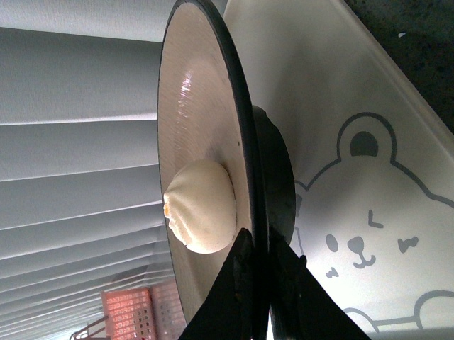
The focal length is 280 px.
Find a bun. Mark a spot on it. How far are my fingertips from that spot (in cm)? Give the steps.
Where the fingertips would meet: at (249, 236), depth ≈ 10.0 cm
Bun: at (202, 205), depth ≈ 15.6 cm
Ahead = object depth - fingertip depth = 15.6 - 10.0 = 5.6 cm
Right of the fingertips ≈ -2.1 cm
Down from the fingertips ≈ -0.5 cm
Distance = √(ahead² + right² + down²) = √(5.6² + (-2.1)² + (-0.5)²) = 6.0 cm
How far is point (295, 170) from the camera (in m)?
0.18
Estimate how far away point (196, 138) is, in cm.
21.0
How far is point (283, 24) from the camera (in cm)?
17.3
